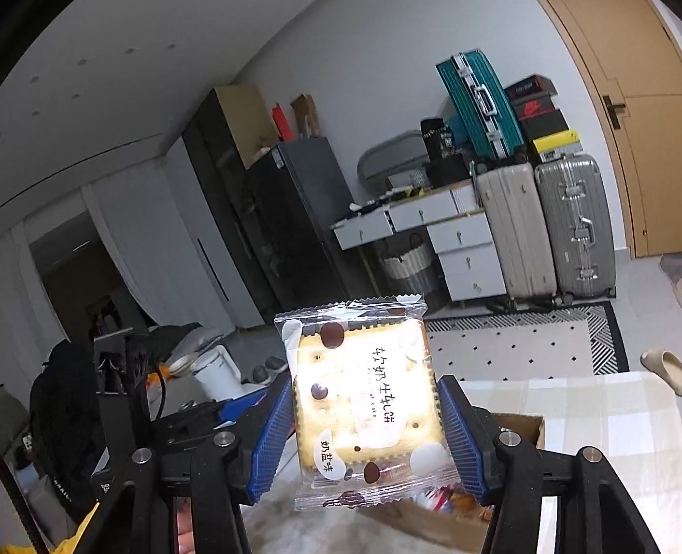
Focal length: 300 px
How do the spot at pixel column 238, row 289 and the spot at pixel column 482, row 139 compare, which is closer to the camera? Looks like the spot at pixel column 482, row 139.
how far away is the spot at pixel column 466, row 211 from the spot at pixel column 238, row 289 About 238 cm, straight-line.
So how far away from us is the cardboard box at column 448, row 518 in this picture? The camera is 20 cm from the cardboard box at column 448, row 518.
